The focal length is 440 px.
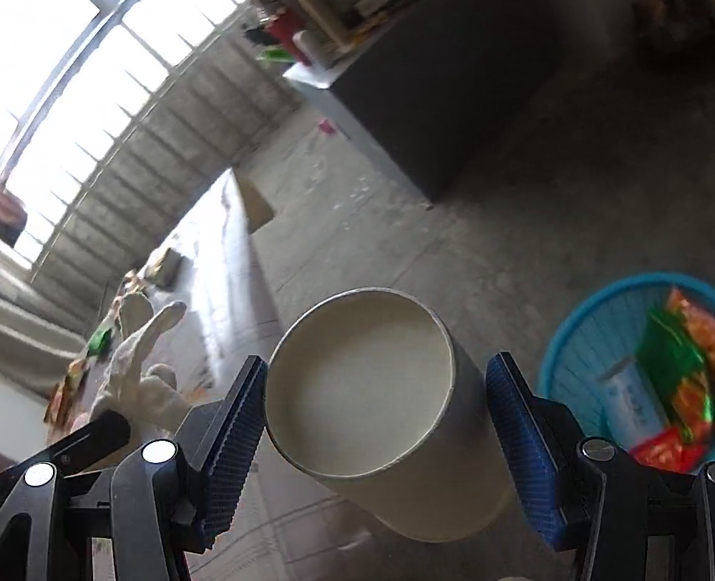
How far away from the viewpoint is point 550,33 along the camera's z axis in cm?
91.6

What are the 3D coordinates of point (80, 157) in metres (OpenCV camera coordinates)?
(-1.411, -0.638, 1.830)

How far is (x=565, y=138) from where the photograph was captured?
2.789 ft

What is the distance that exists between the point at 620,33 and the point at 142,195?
7.211ft

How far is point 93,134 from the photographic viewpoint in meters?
1.799

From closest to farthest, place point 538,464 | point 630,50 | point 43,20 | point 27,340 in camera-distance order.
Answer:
point 538,464 → point 630,50 → point 27,340 → point 43,20

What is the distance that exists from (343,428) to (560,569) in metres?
0.601

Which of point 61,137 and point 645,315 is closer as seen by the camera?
point 645,315

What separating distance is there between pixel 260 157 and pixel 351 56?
1.252 meters

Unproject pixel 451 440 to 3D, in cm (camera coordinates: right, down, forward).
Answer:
(2.1, 3.5, 9.8)

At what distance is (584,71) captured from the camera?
35.54 inches

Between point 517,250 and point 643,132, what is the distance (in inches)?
14.72

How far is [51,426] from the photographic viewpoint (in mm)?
734

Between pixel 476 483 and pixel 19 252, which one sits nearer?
pixel 476 483

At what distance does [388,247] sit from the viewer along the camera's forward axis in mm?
1061

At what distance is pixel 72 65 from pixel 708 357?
2.394 m

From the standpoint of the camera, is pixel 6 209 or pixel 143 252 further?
pixel 143 252

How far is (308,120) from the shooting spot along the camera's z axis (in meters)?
1.837

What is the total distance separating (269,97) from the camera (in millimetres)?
2020

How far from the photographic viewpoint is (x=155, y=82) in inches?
70.12

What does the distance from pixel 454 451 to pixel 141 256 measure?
8.193ft

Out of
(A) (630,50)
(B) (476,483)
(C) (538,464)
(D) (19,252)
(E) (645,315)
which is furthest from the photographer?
(D) (19,252)

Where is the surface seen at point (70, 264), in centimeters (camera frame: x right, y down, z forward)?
(-164.3, -11.6, 212.8)
